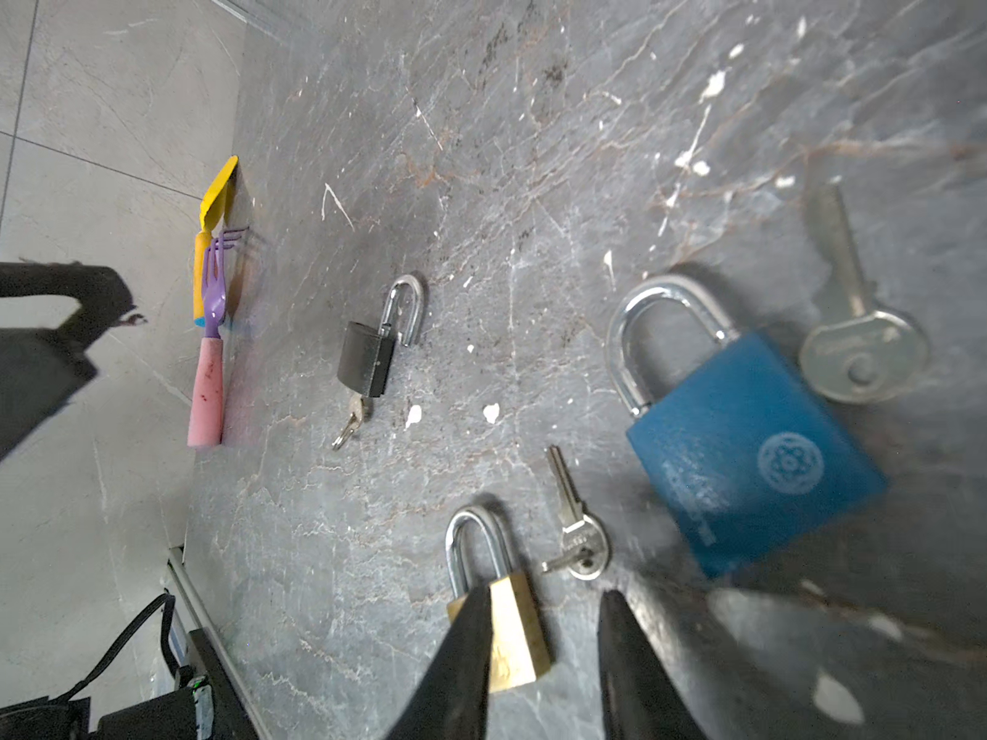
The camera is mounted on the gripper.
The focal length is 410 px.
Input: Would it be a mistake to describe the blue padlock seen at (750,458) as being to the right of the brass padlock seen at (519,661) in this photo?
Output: No
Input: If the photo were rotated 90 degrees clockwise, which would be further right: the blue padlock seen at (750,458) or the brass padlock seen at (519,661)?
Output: The blue padlock
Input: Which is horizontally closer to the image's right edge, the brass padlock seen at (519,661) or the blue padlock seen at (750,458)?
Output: The blue padlock
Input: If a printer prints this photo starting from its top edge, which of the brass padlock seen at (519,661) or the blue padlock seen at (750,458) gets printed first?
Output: The blue padlock
